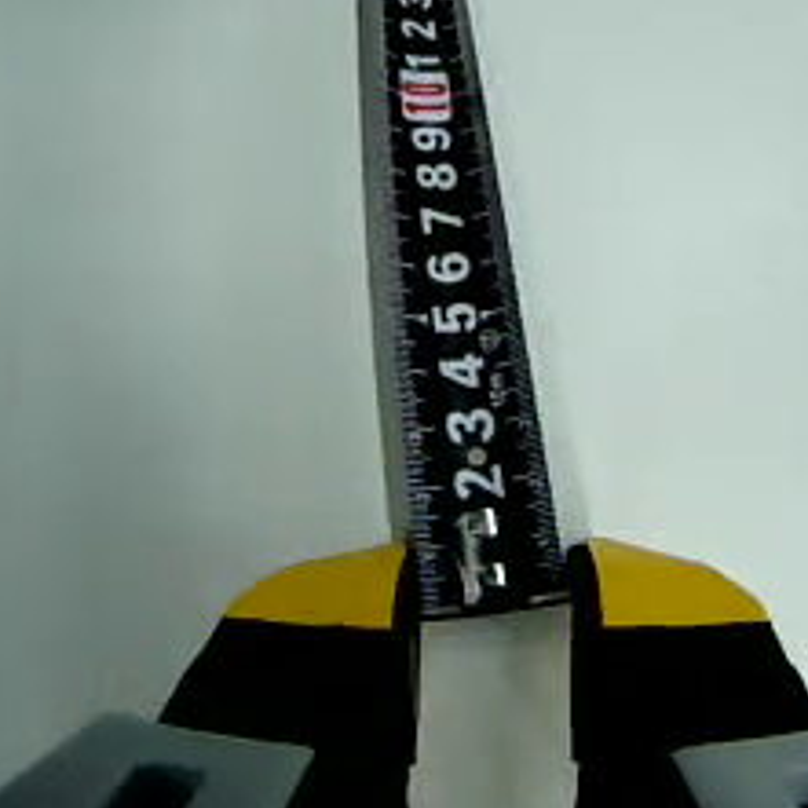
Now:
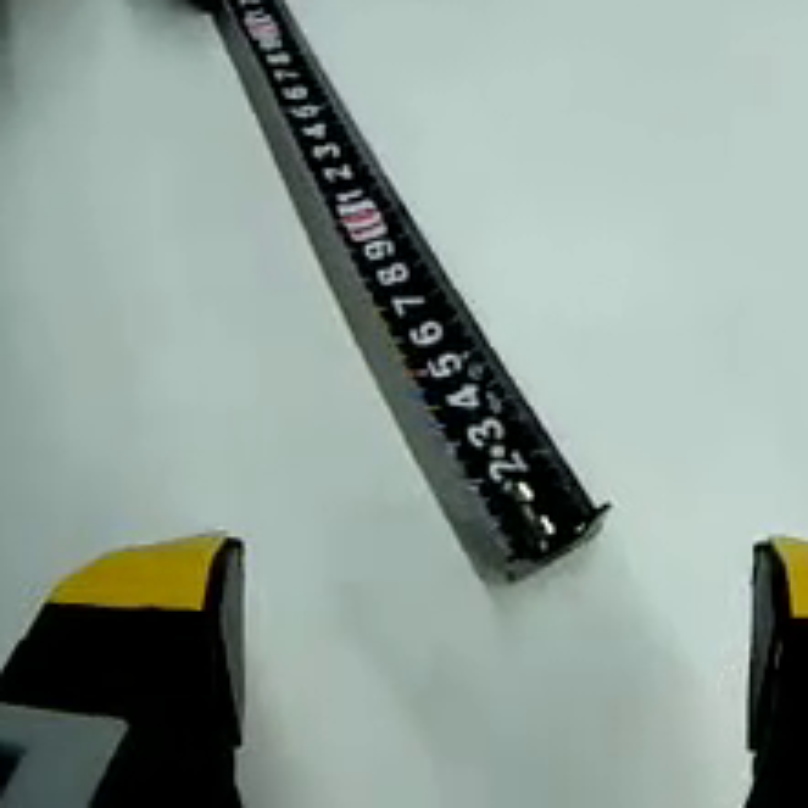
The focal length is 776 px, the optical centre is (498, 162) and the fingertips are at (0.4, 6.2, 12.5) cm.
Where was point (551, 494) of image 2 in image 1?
[519, 538]
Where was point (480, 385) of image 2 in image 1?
[488, 361]
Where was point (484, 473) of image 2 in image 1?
[446, 481]
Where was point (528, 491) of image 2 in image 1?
[493, 523]
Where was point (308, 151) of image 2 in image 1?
out of view
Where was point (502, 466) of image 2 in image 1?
[474, 478]
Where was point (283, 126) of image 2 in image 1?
out of view
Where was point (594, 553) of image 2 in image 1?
[549, 619]
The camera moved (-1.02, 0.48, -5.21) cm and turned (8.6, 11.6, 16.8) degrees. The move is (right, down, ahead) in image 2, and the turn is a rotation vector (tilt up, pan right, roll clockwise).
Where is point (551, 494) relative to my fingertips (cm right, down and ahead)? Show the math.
Match in image 1: (519, 538)
Lens distortion: noticeable, but triangulation still works here
Corrected for the turn = (519, 538) rotated by (-8.6, -11.6, -16.8) degrees = (494, 692)
Shift in y = 692 - 494 = 198 px
Pixels from centre = 692 - 162 = 530 px
Depth = (focal length · move down - pixels from centre · move ahead) / shift = (776 · 0.48 - 530 · (-5.21)) / 198 = (372.48 - (-2761.3)) / 198 = 3133.78 / 198 = 15.8 cm
Right of the camera ≈ 1.2 cm
Down from the camera ≈ 7.2 cm
From the fingertips = (right, down, depth) - fingertips = (1.2, 7.2, 15.8) - (0.4, 6.2, 12.5) = (0.8, 1.0, 3.3) cm
Between the fingers? no
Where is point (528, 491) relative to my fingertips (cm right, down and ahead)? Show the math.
Match in image 1: (493, 523)
Lens distortion: noticeable, but triangulation still works here
Corrected for the turn = (493, 523) rotated by (-8.6, -11.6, -16.8) degrees = (463, 687)
Shift in y = 687 - 491 = 196 px
Pixels from centre = 687 - 162 = 525 px
Depth = (focal length · move down - pixels from centre · move ahead) / shift = (776 · 0.48 - 525 · (-5.21)) / 196 = (372.48 - (-2735.25)) / 196 = 3107.73 / 196 = 15.9 cm
Right of the camera ≈ 0.7 cm
Down from the camera ≈ 7.2 cm
From the fingertips = (right, down, depth) - fingertips = (0.7, 7.2, 15.9) - (0.4, 6.2, 12.5) = (0.3, 1.0, 3.4) cm
Between the fingers? no
